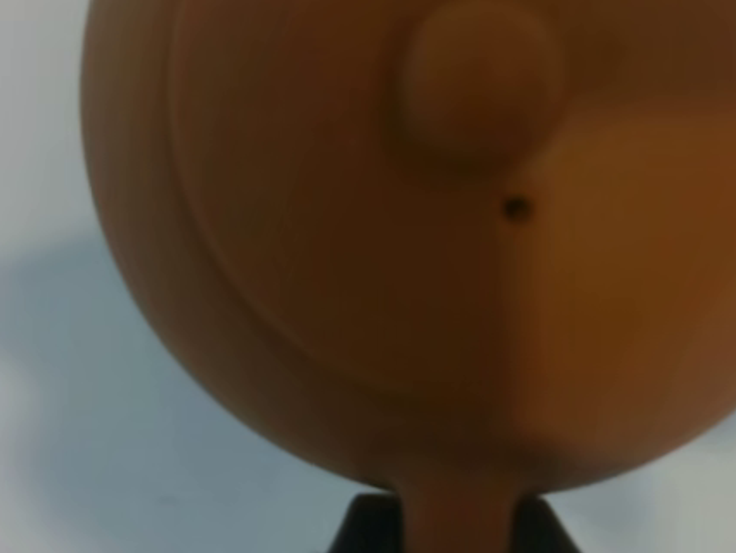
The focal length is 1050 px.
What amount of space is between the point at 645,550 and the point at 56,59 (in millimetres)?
185

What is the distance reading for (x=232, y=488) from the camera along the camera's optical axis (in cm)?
26.2

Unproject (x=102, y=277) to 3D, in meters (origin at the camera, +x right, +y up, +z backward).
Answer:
(-0.067, 0.000, -0.271)

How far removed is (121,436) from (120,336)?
1.00 inches

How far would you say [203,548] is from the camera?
266mm

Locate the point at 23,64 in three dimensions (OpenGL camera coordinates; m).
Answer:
(-0.088, 0.054, -0.275)

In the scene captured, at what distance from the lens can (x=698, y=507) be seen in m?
0.222

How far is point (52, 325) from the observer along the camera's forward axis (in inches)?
10.93

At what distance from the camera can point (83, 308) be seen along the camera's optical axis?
27.4 centimetres

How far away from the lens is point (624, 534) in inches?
9.00

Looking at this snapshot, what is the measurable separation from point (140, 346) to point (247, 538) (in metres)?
0.055

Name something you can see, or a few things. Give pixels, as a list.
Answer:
- teapot [477, 184]

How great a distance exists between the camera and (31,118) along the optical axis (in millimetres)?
275

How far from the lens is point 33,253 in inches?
10.94
